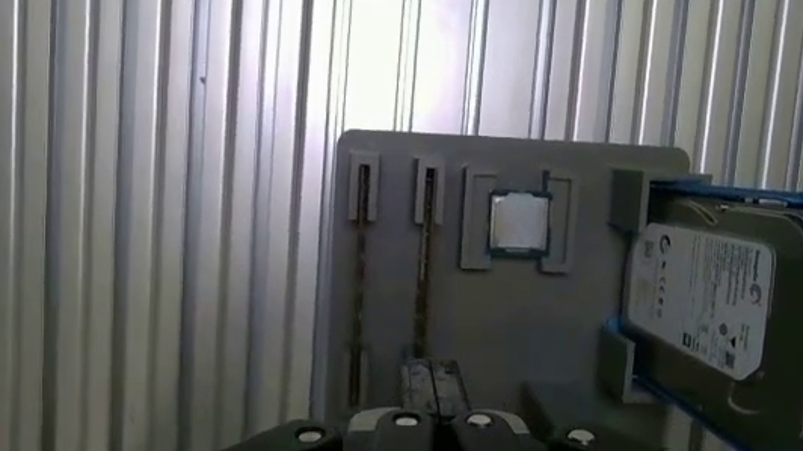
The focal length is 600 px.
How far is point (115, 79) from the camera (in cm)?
33.7
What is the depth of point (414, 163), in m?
0.338
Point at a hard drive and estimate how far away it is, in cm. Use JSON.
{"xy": [741, 332], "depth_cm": 24.4}
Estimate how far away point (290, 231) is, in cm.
34.9
